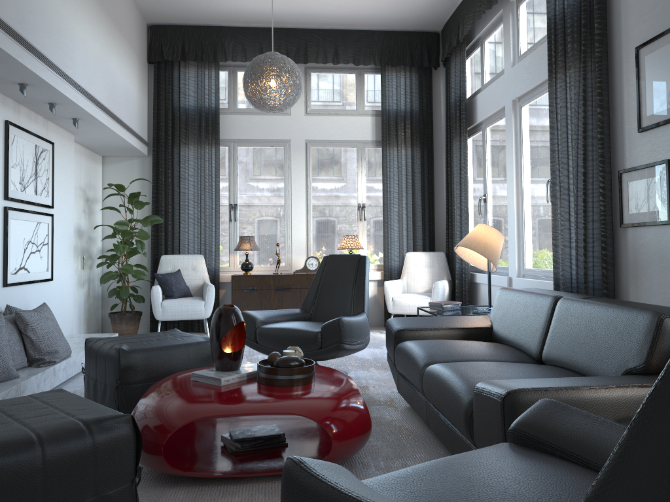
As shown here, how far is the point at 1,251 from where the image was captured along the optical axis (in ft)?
12.2

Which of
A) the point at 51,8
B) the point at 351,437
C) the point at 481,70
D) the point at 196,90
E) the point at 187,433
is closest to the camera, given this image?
the point at 351,437

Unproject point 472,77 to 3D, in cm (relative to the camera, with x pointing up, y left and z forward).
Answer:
(156, -142, 600)

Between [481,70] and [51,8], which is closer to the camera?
[51,8]

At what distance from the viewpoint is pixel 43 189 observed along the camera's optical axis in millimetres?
4366

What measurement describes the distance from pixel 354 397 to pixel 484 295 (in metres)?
3.49

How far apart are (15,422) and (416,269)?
4925 mm

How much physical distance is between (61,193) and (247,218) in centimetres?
206

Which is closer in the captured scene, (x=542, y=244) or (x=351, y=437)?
(x=351, y=437)

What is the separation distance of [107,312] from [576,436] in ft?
18.7

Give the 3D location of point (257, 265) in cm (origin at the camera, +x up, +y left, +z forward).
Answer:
(-42, 85, 637)

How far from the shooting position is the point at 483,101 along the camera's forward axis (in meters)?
5.51

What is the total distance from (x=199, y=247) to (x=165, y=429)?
424 centimetres

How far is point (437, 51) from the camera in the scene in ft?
21.3

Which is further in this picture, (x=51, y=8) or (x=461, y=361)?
(x=51, y=8)

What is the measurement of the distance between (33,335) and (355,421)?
2.39 m

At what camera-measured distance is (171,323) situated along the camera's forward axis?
6122 millimetres

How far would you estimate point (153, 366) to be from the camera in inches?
116

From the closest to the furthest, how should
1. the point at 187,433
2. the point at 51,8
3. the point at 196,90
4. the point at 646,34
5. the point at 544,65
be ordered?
1. the point at 187,433
2. the point at 646,34
3. the point at 51,8
4. the point at 544,65
5. the point at 196,90

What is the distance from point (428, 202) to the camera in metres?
6.49

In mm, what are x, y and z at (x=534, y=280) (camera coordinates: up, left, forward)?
(-398, -1502, 4356)

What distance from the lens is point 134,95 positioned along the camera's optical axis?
5665 millimetres

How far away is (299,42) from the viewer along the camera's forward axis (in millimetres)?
6336
